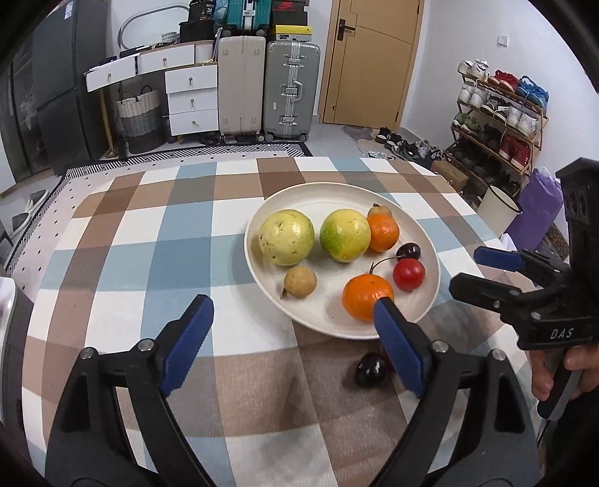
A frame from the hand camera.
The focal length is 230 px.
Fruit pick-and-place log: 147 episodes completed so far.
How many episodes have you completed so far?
I have completed 147 episodes so far.
Report the point-to-point distance between the spot at [286, 268] and the dark cherry @ [371, 369]. Roughly is fine. Spell it out.
thirteen centimetres
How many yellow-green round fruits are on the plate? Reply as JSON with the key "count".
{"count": 2}
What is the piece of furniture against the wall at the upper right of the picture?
A shoe rack
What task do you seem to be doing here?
I seem to be moving fruit between the table and the plate.
